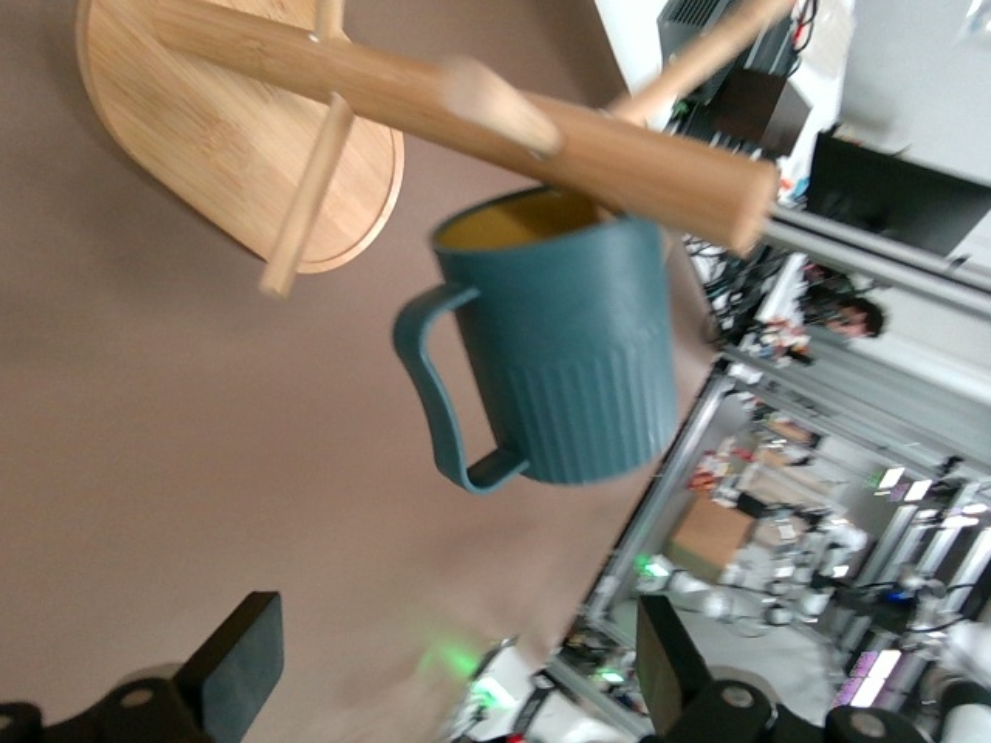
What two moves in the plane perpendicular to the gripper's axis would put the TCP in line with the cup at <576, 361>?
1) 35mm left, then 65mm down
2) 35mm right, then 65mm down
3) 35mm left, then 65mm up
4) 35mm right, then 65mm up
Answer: 4
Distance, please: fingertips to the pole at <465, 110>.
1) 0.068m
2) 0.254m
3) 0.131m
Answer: 3
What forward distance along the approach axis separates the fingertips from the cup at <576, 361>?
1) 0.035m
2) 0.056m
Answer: 1
